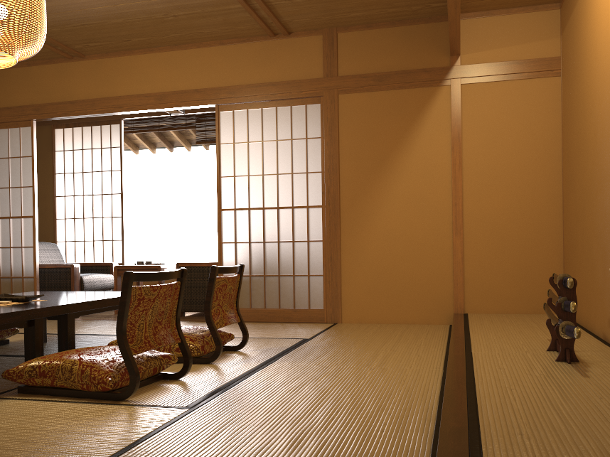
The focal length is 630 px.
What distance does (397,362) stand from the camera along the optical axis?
3.41 metres

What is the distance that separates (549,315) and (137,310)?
6.87 feet

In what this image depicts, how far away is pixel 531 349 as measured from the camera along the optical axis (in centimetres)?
325

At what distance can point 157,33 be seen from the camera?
5.44 m

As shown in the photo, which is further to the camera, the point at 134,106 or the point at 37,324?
the point at 134,106

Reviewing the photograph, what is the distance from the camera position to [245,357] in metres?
3.66

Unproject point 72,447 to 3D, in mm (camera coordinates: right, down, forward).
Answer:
(-746, 701, 1973)

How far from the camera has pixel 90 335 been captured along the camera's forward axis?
477 centimetres

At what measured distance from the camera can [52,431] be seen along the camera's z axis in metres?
2.16

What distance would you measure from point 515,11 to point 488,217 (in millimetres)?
1621

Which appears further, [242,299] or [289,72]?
[242,299]

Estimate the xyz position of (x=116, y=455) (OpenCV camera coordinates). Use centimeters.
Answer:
(-57, 69, 188)

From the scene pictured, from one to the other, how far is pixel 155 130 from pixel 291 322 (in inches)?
137

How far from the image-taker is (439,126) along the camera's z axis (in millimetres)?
5186

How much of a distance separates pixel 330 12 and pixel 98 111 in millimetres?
2387

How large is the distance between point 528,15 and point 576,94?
1032mm

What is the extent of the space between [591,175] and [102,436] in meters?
3.17

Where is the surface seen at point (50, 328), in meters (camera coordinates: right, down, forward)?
(-2.14, 0.85, 5.24)

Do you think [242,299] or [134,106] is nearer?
[134,106]

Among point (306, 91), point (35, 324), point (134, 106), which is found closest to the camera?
point (35, 324)

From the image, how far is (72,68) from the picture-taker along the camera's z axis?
6019 mm

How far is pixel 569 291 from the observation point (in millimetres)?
2882

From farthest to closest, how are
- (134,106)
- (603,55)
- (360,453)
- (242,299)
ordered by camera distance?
1. (242,299)
2. (134,106)
3. (603,55)
4. (360,453)
